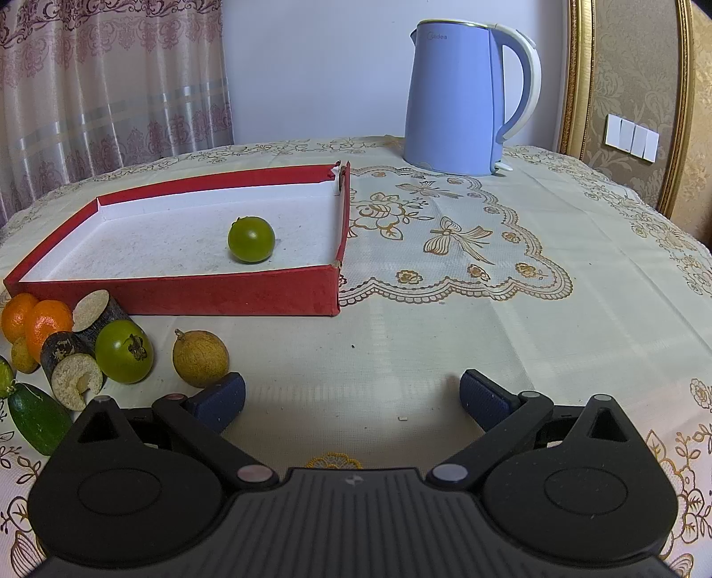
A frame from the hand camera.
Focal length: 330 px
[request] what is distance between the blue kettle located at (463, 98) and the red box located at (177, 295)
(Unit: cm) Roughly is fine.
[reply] 42 cm.
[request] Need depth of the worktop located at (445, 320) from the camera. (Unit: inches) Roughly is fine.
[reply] 8 in.
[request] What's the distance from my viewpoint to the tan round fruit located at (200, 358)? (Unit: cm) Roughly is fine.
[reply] 15 cm.
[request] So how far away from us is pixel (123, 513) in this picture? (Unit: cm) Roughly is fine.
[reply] 4 cm.
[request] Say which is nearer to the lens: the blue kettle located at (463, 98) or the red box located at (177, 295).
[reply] The red box.
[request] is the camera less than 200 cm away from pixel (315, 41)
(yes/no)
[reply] Yes.
